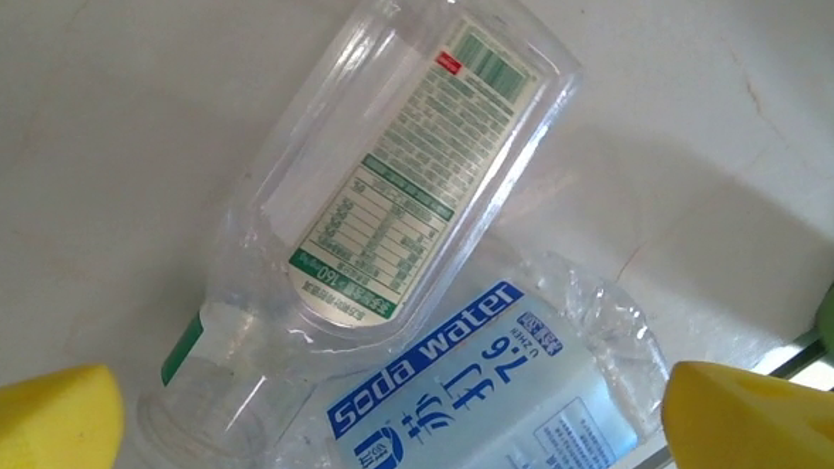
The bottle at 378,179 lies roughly 50 mm from the fingertips.
